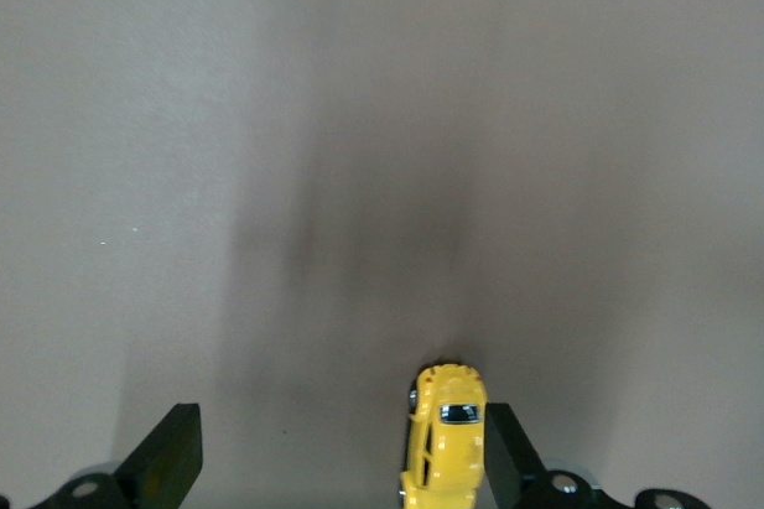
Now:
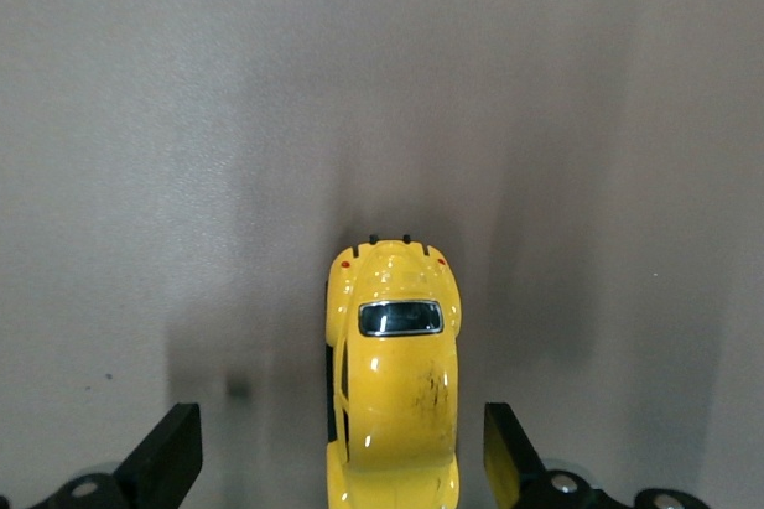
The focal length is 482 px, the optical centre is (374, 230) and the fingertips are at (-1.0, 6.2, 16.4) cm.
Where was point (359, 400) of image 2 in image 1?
[436, 456]
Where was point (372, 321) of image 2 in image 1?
[449, 414]
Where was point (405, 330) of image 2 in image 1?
[465, 419]
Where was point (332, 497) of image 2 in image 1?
[407, 502]
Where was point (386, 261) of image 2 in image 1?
[451, 380]
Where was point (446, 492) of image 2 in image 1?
[466, 500]
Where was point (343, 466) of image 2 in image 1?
[417, 487]
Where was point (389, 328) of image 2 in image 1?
[457, 418]
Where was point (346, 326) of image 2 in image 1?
[430, 415]
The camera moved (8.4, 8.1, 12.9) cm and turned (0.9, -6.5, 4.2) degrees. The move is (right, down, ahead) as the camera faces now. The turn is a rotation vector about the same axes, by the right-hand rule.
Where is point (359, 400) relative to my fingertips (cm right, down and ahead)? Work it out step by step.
In image 1: (436, 456)
Lens distortion: small
Without the rotation = (436, 456) rotated by (-0.9, 6.5, -4.2) degrees = (511, 463)
Shift in x = 511 - 359 = 152 px
Pixels from centre = 511 - 374 = 137 px
Depth = (focal length · move right - pixels from centre · move ahead) / shift = (482 · 8.4 - 137 · 12.9) / 152 = (4048.8 - 1767.3) / 152 = 2281.5 / 152 = 15.0 cm
Right of the camera = (x - centre x) · depth / focal length = (359 - 374) · 15.0 / 482 = -0.5 cm
Down from the camera = (y - centre y) · depth / focal length = (400 - 230) · 15.0 / 482 = 5.3 cm
From the fingertips = (right, down, depth) - fingertips = (-0.5, 5.3, 15.0) - (-1.0, 6.2, 16.4) = (0.5, -0.9, -1.4) cm
Would closing now pinch that exact spot? maybe
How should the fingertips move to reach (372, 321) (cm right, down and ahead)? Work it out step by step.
In image 1: (449, 414)
Lens distortion: small
Without the rotation = (449, 414) rotated by (-0.9, 6.5, -4.2) degrees = (521, 419)
Shift in x = 521 - 372 = 149 px
Pixels from centre = 521 - 374 = 147 px
Depth = (focal length · move right - pixels from centre · move ahead) / shift = (482 · 8.4 - 147 · 12.9) / 149 = (4048.8 - 1896.3) / 149 = 2152.5 / 149 = 14.4 cm
Right of the camera = (x - centre x) · depth / focal length = (372 - 374) · 14.4 / 482 = -0.1 cm
Down from the camera = (y - centre y) · depth / focal length = (321 - 230) · 14.4 / 482 = 2.7 cm
From the fingertips = (right, down, depth) - fingertips = (-0.1, 2.7, 14.4) - (-1.0, 6.2, 16.4) = (0.9, -3.5, -2.0) cm
Would closing now pinch that exact spot? no
